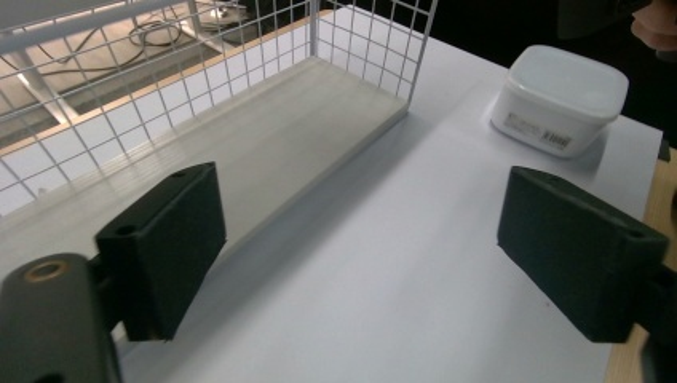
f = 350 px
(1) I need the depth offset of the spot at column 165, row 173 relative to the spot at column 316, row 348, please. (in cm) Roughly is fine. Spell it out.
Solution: seven centimetres
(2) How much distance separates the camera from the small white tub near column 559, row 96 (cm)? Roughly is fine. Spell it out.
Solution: thirty-five centimetres
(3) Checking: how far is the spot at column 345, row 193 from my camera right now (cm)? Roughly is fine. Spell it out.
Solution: thirty-three centimetres
